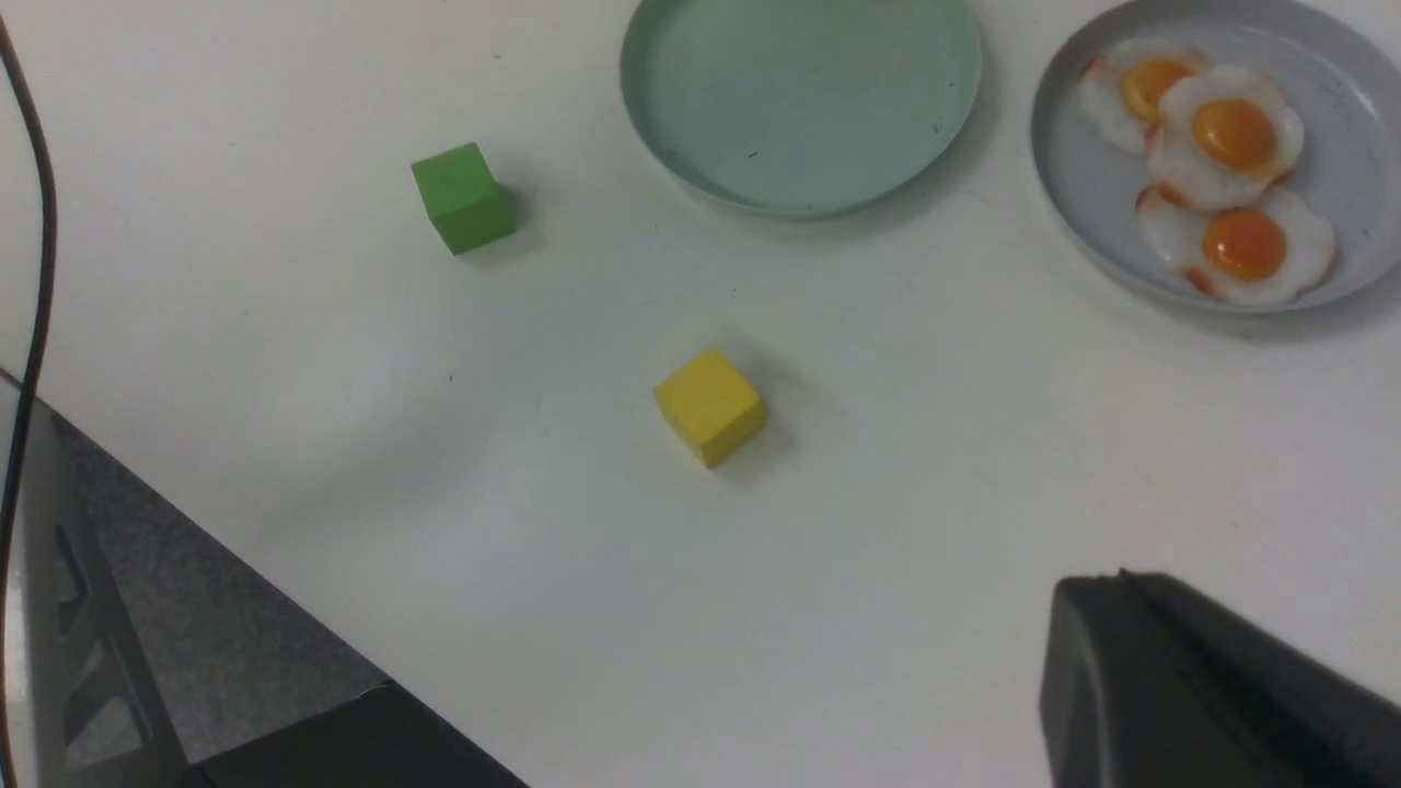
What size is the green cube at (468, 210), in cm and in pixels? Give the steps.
Actual span ≈ 4.8 cm
Endpoints: (446, 151), (481, 244)
Span in the image = √((481 − 446)² + (244 − 151)²) = 99 px
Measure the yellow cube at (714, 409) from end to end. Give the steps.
Actual span ≈ 4.5 cm
Endpoints: (681, 368), (741, 443)
Span in the image = √((741 − 681)² + (443 − 368)²) = 96 px
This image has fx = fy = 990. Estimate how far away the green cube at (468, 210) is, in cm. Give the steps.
Distance from the camera = focal length × actual span ÷ span in the image = 990 × 4.8 ÷ 99 = 48.0 cm
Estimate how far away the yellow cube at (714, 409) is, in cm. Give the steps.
Distance from the camera = focal length × actual span ÷ span in the image = 990 × 4.5 ÷ 96 = 46.4 cm
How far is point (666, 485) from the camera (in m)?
0.47
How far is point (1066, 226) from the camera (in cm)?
48.5
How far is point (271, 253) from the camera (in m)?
0.53
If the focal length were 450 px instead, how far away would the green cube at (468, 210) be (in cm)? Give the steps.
Distance from the camera = focal length × actual span ÷ span in the image = 450 × 4.8 ÷ 99 = 21.8 cm
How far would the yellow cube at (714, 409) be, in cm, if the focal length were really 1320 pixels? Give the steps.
Distance from the camera = focal length × actual span ÷ span in the image = 1320 × 4.5 ÷ 96 = 61.9 cm
